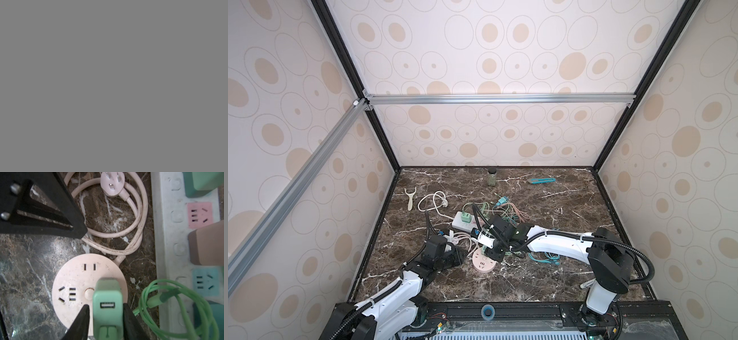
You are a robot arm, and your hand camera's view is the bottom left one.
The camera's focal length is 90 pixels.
how far sideways is the green USB charger plug at (x=107, y=295) from the tool tip
Tell me briefly. Answer: It's 3 millimeters to the right.
